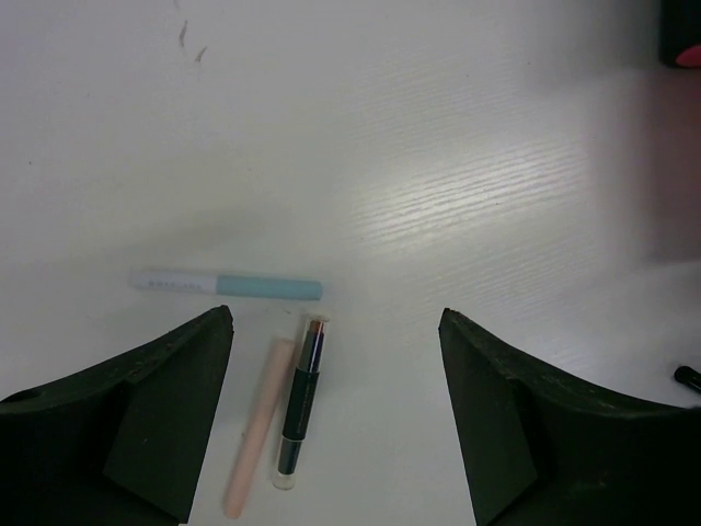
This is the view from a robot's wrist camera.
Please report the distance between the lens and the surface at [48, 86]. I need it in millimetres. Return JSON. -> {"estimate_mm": 276}
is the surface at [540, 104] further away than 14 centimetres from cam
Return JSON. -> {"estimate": true}
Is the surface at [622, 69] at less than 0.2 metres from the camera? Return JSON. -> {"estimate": false}
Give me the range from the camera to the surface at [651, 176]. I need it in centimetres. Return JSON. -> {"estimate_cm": 30.5}
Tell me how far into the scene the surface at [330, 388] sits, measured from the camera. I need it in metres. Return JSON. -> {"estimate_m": 0.301}
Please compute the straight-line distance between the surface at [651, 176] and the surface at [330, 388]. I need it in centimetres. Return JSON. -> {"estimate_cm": 27.5}
